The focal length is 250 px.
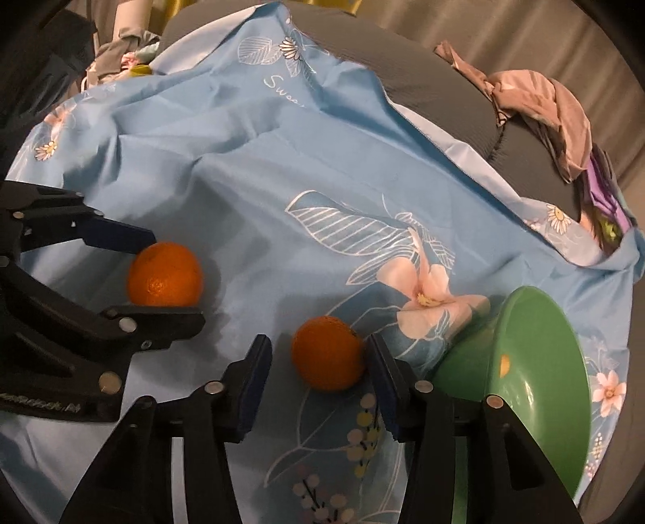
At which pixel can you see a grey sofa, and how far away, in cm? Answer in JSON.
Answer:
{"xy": [403, 80], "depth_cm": 30.0}

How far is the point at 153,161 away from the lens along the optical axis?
0.518 ft

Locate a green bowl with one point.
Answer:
(536,387)

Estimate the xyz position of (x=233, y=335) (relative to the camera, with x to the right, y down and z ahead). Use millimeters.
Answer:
(-51, 35, 135)

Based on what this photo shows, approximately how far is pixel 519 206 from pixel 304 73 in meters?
0.426

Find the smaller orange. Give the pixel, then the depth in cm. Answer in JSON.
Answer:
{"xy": [327, 352], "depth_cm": 11.2}

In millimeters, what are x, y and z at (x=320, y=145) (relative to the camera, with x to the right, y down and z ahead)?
(-1, -156, 267)

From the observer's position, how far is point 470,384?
97mm

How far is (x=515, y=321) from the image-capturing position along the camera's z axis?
14.2 centimetres

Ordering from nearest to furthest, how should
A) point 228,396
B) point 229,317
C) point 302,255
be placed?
1. point 228,396
2. point 229,317
3. point 302,255

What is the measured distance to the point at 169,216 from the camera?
0.525ft

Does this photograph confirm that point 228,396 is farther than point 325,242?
No

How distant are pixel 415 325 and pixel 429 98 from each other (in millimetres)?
394

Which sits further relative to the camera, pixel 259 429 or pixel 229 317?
pixel 229 317

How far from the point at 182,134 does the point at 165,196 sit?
67mm

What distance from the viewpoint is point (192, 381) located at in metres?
0.114

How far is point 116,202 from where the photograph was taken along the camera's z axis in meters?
0.149

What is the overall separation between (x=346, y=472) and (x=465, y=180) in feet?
1.445

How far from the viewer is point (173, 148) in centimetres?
15.6

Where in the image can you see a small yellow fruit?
(504, 364)

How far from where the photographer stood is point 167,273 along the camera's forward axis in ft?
0.343

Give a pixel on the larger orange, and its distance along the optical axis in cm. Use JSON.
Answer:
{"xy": [165, 275], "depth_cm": 10.4}

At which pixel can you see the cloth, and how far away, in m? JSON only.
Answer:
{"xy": [282, 161], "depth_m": 0.218}
